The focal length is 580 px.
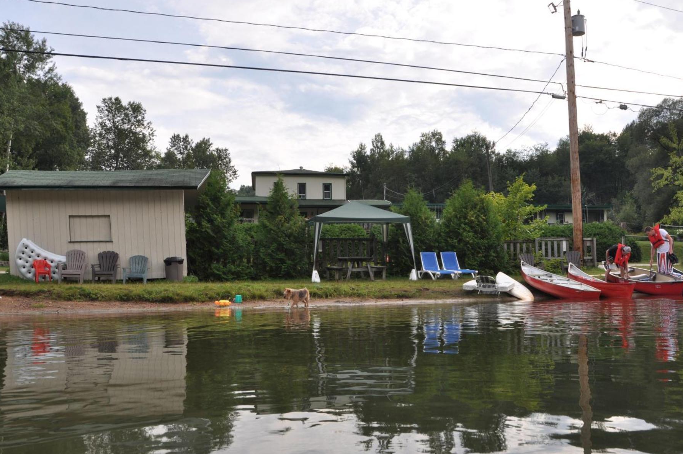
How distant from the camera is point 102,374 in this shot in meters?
6.93

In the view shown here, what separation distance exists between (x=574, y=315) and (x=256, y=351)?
303 inches

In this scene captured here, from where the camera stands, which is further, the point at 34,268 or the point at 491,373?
the point at 34,268

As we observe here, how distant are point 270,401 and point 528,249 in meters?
18.9

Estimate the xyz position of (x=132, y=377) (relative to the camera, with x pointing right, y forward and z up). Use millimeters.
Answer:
(-2408, 6709, -1733)

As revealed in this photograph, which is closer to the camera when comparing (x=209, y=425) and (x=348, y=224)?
(x=209, y=425)

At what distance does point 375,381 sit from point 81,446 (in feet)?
9.92

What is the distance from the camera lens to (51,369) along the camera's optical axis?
7.27 m

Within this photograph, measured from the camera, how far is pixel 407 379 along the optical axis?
20.8ft

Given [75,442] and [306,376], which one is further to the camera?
[306,376]

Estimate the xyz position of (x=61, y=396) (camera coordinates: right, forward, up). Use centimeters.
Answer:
(-280, 585, -170)

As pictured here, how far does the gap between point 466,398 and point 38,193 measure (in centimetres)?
1950

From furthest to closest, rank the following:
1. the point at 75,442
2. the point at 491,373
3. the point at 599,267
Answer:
1. the point at 599,267
2. the point at 491,373
3. the point at 75,442

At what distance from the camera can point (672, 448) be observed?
3.93 meters

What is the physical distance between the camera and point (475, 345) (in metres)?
8.69

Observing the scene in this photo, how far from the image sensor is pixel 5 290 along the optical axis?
1703 centimetres

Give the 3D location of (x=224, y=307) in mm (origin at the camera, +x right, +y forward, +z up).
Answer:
(-3156, 15742, -2169)

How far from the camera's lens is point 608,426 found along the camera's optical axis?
447 cm

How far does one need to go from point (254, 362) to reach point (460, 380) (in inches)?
109

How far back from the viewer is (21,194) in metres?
20.5

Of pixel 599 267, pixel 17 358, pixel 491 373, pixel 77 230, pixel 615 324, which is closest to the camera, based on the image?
pixel 491 373

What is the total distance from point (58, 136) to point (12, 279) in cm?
3647

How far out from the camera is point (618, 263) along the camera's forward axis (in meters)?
18.5
